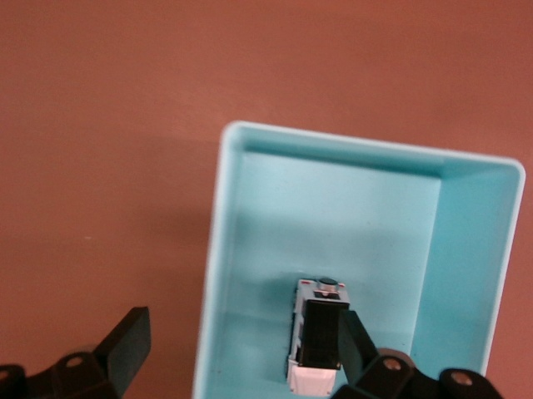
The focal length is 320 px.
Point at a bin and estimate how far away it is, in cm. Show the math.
Location: (214, 275)
Endpoints: (207, 259), (500, 296)
Span in the image = √((500 − 207)² + (296 − 259)²) = 295 px
Actual span ≈ 24.6 cm
Distance from the camera = focal length × actual span ÷ span in the image = 320 × 24.6 ÷ 295 = 26.7 cm
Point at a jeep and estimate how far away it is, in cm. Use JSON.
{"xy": [318, 342], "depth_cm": 30.8}
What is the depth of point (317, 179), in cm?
35.2
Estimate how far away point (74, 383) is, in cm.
9.6
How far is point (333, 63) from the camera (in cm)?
34.1
